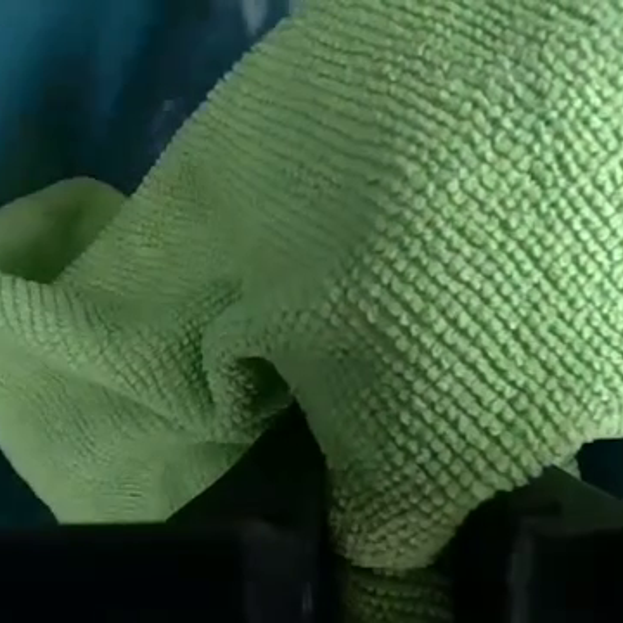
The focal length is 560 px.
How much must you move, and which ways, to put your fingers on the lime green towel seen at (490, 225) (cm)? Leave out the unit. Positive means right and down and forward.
+1.0, -4.1, -2.5
